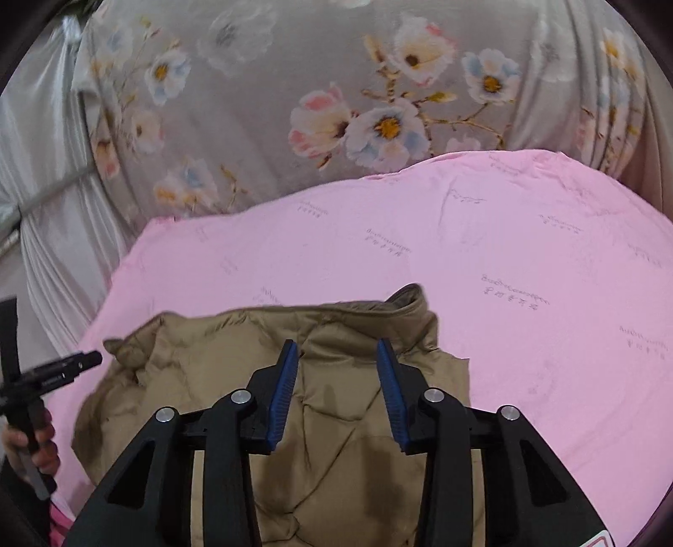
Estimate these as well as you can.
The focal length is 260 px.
Which object lies further away from the lens, the spot at pixel (437, 245) or the spot at pixel (231, 149)?
The spot at pixel (231, 149).
Is the spot at pixel (295, 232) at less than 40 cm from the camera? Reply YES or NO.
NO.
Which is farther out, the spot at pixel (468, 293) or the spot at pixel (340, 231)?
The spot at pixel (340, 231).
Along the viewing direction, how far away is the spot at pixel (437, 298)?
Around 31.7 cm.
Give the depth of the spot at pixel (375, 191) relative to the camera.
Around 59.5 cm.
I need the actual distance from the spot at pixel (295, 232) to the spot at pixel (340, 231), not the on-screen one.
Around 11.4 cm.
